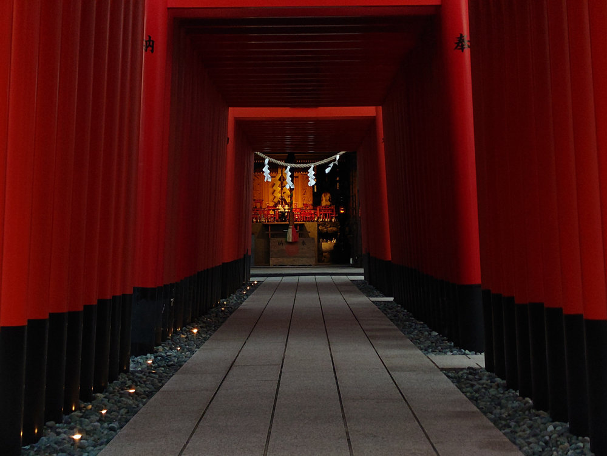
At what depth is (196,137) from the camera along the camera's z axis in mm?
5449

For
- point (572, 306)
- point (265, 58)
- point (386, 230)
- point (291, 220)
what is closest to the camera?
point (572, 306)

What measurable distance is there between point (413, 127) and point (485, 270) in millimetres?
2459

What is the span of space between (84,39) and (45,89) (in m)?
0.63

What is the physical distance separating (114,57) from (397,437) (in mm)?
2655

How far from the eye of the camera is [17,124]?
1928 mm

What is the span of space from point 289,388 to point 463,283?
1.89 metres

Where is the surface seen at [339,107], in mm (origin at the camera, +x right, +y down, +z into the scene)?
(619, -2066, 8336)

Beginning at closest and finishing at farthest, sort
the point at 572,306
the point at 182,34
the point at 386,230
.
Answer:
the point at 572,306
the point at 182,34
the point at 386,230

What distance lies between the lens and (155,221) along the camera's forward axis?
4.12 meters

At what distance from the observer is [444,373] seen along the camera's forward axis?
327 centimetres

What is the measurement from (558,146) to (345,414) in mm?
1613

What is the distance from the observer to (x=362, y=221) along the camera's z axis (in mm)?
11070

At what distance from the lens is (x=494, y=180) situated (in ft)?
10.3

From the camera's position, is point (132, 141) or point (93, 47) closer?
point (93, 47)

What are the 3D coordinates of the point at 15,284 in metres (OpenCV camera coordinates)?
(-1.14, 0.22, 1.92)

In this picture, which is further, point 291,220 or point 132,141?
point 291,220

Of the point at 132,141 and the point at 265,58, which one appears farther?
the point at 265,58

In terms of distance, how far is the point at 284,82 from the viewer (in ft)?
21.3

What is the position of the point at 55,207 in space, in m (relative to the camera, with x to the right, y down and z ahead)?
(-1.18, -0.10, 2.31)

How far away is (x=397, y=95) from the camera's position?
6227mm

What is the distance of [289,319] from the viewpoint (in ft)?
18.8

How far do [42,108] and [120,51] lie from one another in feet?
3.55
